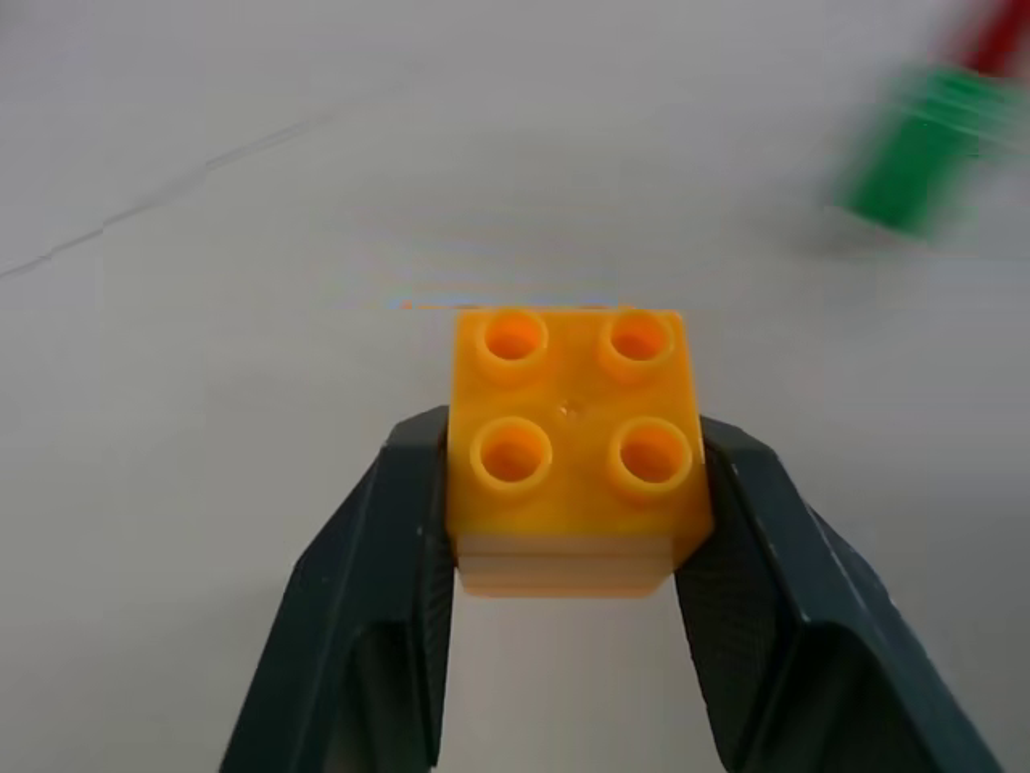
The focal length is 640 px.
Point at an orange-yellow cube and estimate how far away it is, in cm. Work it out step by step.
Position in the image: (575, 440)
Edge pixels: (448, 452), (704, 452)
Size in pixels = 704 − 448 = 256 px
Actual size ≈ 3.2 cm
Distance = focal length × actual size / size in pixels = 640 × 3.2 / 256 = 8.0 cm
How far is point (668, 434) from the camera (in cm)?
7.9
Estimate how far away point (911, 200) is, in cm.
20.7
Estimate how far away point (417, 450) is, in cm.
7.9
